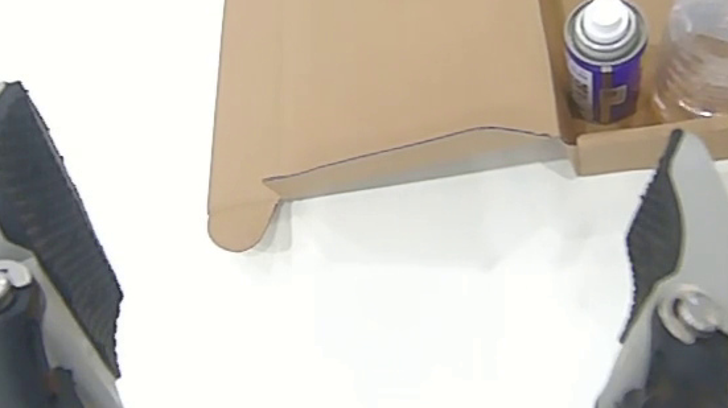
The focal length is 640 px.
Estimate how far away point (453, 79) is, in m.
0.41
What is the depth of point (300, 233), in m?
0.46
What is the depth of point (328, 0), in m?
0.50
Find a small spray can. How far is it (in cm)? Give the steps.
Position in the image: (605, 34)
Edge pixels: (567, 59), (642, 59)
Size in pixels = 642 − 567 = 75 px
Real size ≈ 4.1 cm
Distance = focal length × real size ÷ size in pixels = 640 × 4.1 ÷ 75 = 35.0 cm
